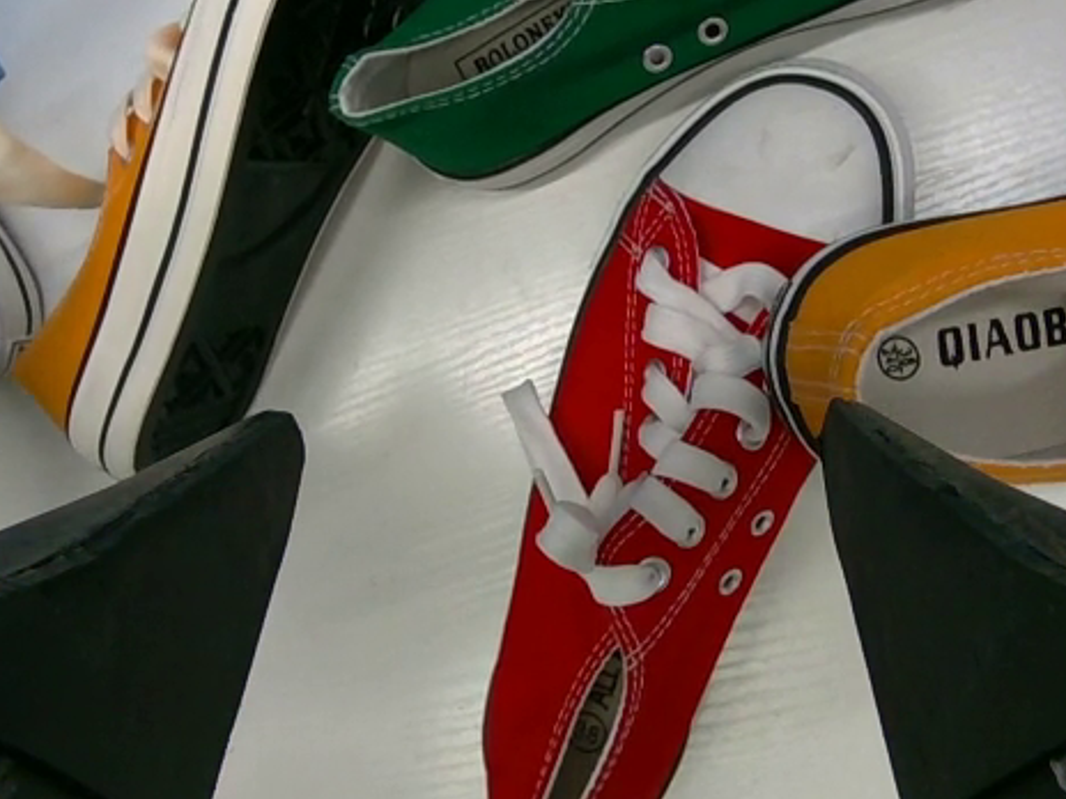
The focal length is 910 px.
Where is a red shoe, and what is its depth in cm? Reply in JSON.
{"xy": [639, 565], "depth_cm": 22.9}
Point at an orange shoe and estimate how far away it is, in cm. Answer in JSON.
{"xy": [230, 164], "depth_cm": 25.6}
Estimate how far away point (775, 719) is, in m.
0.289
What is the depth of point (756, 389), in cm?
23.7
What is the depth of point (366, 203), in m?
0.330
